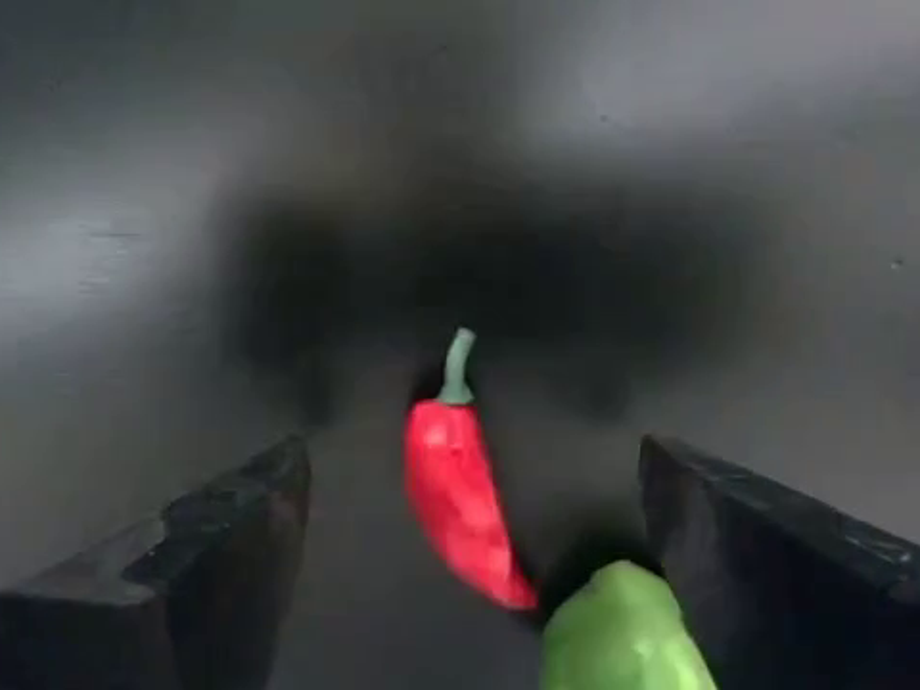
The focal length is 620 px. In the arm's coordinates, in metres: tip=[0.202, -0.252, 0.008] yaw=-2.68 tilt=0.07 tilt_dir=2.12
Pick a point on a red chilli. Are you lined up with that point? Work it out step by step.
Red chilli: pixel (451, 491)
Spot straight below the gripper: (475, 438)
Gap right in the image ≈ -0.004 m
Gap up in the image ≈ -0.010 m
Image right, in the arm's axes = (cos(yaw), sin(yaw)) = (cos(-2.68), sin(-2.68)) = (-0.895, -0.445)
Image up, in the arm's axes = (-sin(yaw), cos(yaw)) = (0.445, -0.895)
Move = gap right · image right + gap up · image up = -0.004 · (-0.895, -0.445) + (-0.010) · (0.445, -0.895) = (-0.001, 0.011) m
Target = tip + move = (0.202, -0.252) + (-0.001, 0.011) = (0.201, -0.241) m
Length of the move = √((-0.001)² + 0.011²) = 0.011 m
Lined up (within 0.02 m)? 0.011 < 0.02, so yes
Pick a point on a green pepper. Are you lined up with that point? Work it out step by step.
Green pepper: pixel (618, 643)
Spot straight below the gripper: (475, 438)
Gap right in the image ≈ 0.026 m
Gap up in the image ≈ -0.034 m
Image right, in the arm's axes = (cos(yaw), sin(yaw)) = (cos(-2.68), sin(-2.68)) = (-0.895, -0.445)
Image up, in the arm's axes = (-sin(yaw), cos(yaw)) = (0.445, -0.895)
Move = gap right · image right + gap up · image up = 0.026 · (-0.895, -0.445) + (-0.034) · (0.445, -0.895) = (-0.038, 0.019) m
Target = tip + move = (0.202, -0.252) + (-0.038, 0.019) = (0.164, -0.233) m
Length of the move = √((-0.038)² + 0.019²) = 0.042 m
Lined up (within 0.02 m)? 0.042 ≥ 0.02, so no
